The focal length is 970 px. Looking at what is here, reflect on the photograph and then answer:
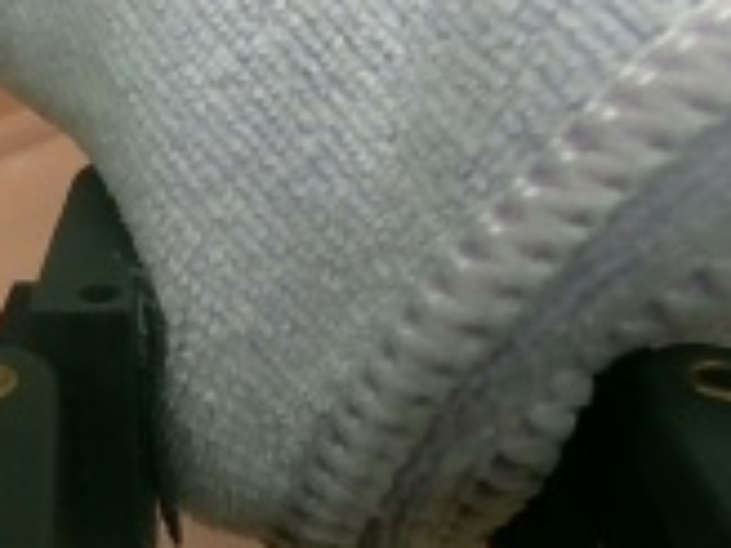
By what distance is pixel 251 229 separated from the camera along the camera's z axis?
0.083 m

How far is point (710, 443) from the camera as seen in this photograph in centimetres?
7.2

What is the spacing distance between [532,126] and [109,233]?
4.2cm

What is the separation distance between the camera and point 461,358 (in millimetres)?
76

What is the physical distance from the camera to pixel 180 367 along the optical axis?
0.275 feet

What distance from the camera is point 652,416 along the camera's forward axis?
76mm

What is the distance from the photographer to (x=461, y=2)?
0.078 metres

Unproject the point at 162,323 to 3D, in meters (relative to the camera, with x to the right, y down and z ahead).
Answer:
(-0.018, 0.004, 0.085)

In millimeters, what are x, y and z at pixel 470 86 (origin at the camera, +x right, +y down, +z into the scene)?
(8, -15, 77)

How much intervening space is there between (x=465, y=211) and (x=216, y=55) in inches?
1.06

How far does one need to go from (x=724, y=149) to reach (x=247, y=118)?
0.038 meters

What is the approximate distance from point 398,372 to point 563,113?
0.023m

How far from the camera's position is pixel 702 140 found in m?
0.075

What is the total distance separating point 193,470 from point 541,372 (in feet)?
0.101

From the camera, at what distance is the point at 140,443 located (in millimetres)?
82

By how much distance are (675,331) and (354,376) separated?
0.027 metres

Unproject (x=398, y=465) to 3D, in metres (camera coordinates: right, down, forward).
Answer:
(0.002, 0.016, 0.080)

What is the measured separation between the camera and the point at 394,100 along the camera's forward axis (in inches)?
3.10
